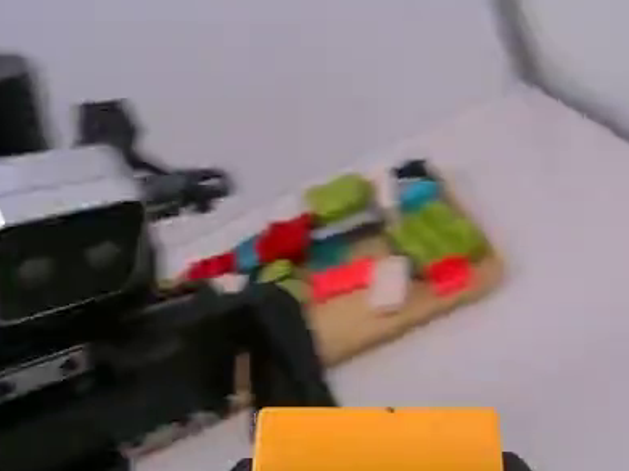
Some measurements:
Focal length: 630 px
At what distance from the camera does the wooden tray near [365, 331] appear?
Answer:
51.0 cm
Measure how far the surface at [494, 336] and the surface at [32, 18] are from each other.
Answer:
60.3 cm
If you stretched a string from the surface at [60, 389] straight to the surface at [592, 20], how long would it be?
Answer:
58.6 cm
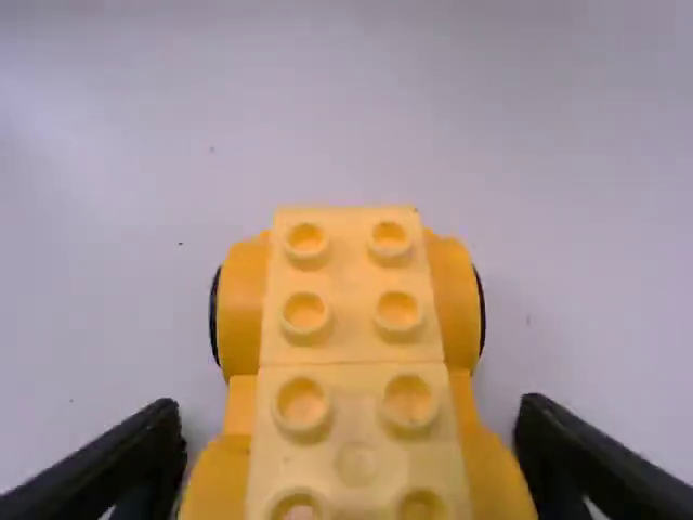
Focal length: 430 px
At what distance from the camera does the car near [352, 326] appear?
Answer:
7.6 cm
Measure how far the surface at [543, 477] and the car near [352, 326] are from each other.
Answer:
5.0 cm
If you stretched a string from the surface at [264, 350] straight to the surface at [311, 324], how long would it be?
Answer:
1.0 cm
